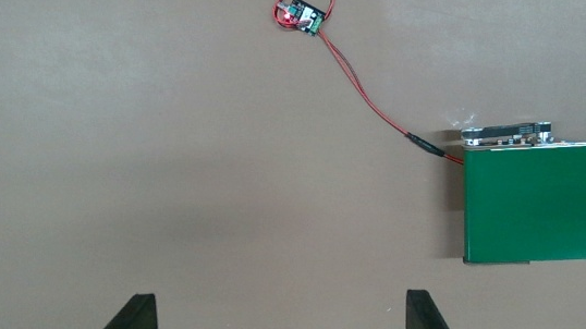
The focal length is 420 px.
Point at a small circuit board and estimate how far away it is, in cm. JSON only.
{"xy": [308, 16], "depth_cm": 57.1}
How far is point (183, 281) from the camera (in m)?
0.649
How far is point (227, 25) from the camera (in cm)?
58.9
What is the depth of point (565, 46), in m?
0.566
